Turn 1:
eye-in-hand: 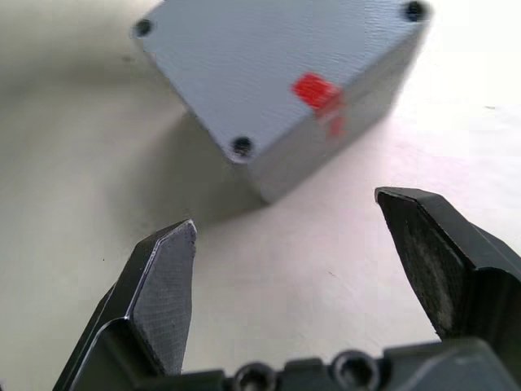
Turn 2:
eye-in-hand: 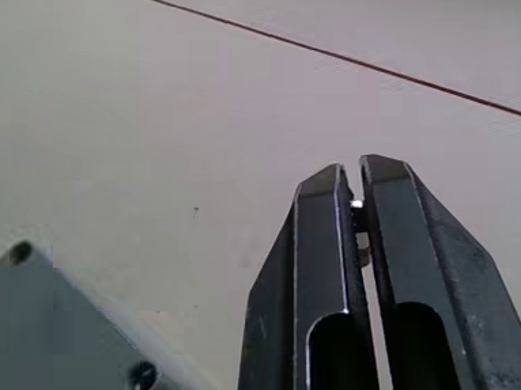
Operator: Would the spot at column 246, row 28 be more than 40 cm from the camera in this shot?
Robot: No.
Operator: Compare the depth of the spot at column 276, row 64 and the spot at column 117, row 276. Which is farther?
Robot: The spot at column 276, row 64.
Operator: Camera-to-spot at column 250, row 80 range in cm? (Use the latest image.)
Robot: 27.1 cm.
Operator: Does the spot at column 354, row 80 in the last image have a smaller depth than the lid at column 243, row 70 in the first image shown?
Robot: No.
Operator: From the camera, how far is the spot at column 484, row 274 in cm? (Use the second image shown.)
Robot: 6.7 cm.
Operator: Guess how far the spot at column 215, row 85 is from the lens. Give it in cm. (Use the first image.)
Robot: 9.7 cm.
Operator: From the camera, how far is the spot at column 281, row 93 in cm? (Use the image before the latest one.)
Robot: 9.4 cm.
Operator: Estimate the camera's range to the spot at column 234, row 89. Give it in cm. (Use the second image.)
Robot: 27.1 cm.
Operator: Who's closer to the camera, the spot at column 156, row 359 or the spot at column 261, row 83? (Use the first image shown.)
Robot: The spot at column 156, row 359.
